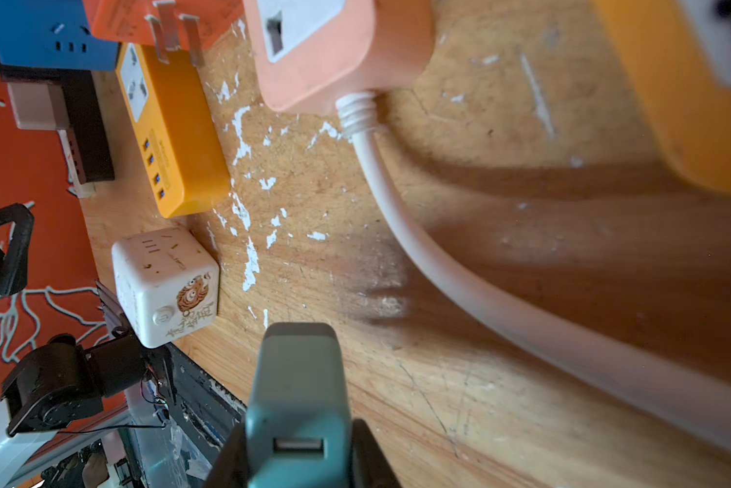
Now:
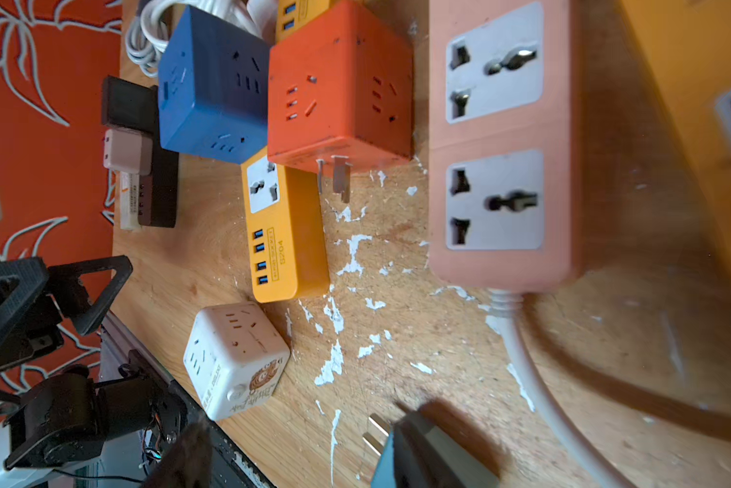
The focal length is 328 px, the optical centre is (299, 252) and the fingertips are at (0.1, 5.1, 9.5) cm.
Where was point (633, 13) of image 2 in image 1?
out of view
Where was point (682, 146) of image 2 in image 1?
out of view
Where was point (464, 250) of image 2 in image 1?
[284, 57]
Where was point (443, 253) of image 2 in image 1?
[268, 71]
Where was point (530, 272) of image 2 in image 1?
[343, 48]
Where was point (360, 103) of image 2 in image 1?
out of view
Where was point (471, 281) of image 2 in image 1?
[298, 95]
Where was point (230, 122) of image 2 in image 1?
[49, 3]
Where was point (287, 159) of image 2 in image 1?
[110, 27]
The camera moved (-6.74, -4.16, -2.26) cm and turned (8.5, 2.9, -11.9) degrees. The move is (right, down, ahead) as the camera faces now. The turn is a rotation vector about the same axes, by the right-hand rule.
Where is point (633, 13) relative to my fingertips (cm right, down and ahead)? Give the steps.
Same point in image 1: out of view, so can't triangulate
Depth ≈ 9.8 cm
Right of the camera ≈ 10.1 cm
Down from the camera ≈ -6.7 cm
Offset = (right, down, depth) - fingertips = (10.1, -6.7, 9.8) - (0.1, 5.1, 9.5) = (10.0, -11.8, 0.3) cm
Would closing now pinch that exact spot? no
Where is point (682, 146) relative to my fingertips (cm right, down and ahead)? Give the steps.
Same point in image 1: out of view, so can't triangulate
Depth ≈ 9.3 cm
Right of the camera ≈ 10.9 cm
Down from the camera ≈ -2.8 cm
Offset = (right, down, depth) - fingertips = (10.9, -2.8, 9.3) - (0.1, 5.1, 9.5) = (10.8, -7.9, -0.2) cm
Would closing now pinch that exact spot? no
